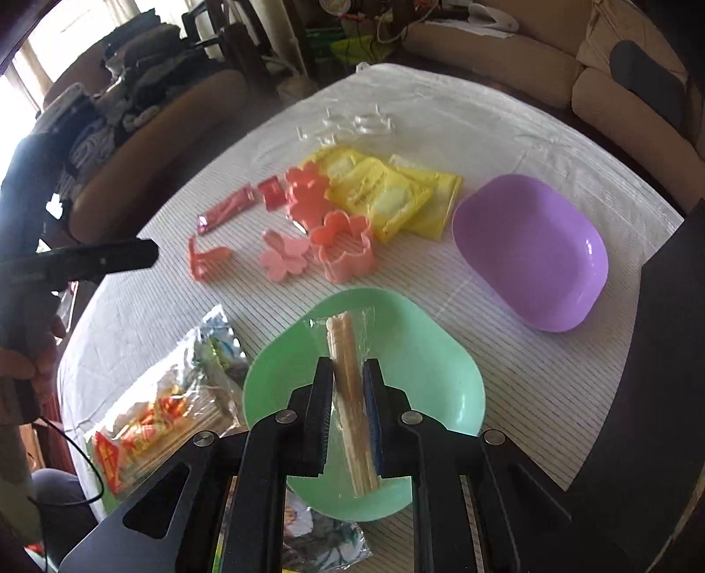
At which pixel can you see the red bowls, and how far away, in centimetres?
red bowls not visible
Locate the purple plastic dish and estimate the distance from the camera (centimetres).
column 542, row 246, 17.9 centimetres
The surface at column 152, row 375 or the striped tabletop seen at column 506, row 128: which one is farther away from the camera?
the striped tabletop seen at column 506, row 128
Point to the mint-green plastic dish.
column 449, row 366
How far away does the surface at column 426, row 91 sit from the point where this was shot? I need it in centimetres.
30.0 centimetres
